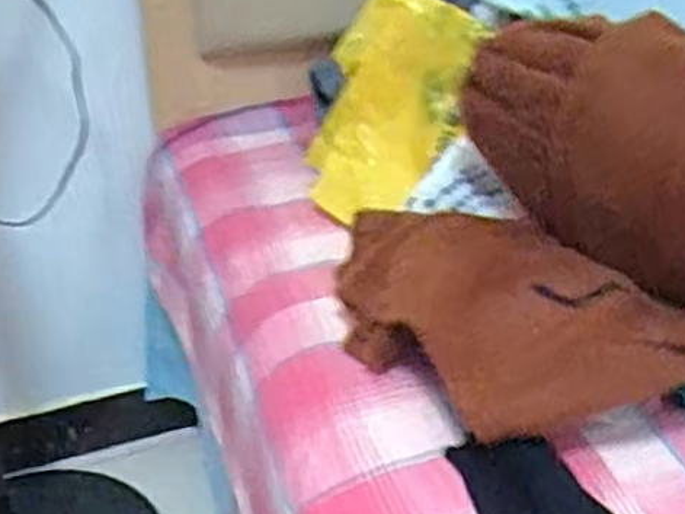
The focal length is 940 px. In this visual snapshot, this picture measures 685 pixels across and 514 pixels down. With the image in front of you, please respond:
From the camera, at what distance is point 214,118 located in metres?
1.088

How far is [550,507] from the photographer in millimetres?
606

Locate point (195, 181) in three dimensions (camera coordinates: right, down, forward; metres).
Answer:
(-0.169, -0.087, 1.084)

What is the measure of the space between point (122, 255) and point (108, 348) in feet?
0.519

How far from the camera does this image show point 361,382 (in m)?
0.731

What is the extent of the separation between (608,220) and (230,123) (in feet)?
1.665

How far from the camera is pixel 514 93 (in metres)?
0.764

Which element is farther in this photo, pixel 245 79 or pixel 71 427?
pixel 71 427

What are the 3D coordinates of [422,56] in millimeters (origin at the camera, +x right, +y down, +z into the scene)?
(79, -199, 924)

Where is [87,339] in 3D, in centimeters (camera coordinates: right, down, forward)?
(-33.5, 10.9, 125.1)

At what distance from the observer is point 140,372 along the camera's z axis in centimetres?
128.0

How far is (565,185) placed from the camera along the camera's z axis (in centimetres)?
80.4

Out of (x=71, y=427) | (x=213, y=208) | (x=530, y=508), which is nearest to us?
(x=530, y=508)

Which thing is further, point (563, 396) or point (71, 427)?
point (71, 427)

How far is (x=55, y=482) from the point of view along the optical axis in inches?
49.22

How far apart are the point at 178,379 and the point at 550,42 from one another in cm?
73.8

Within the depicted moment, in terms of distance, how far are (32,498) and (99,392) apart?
0.160 meters

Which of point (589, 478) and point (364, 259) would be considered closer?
point (589, 478)

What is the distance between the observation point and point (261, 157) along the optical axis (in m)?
1.076

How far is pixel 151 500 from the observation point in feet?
4.293

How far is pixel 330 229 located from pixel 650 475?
381 millimetres

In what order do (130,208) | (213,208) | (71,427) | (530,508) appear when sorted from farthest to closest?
(71,427) → (130,208) → (213,208) → (530,508)

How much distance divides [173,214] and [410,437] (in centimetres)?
53.6
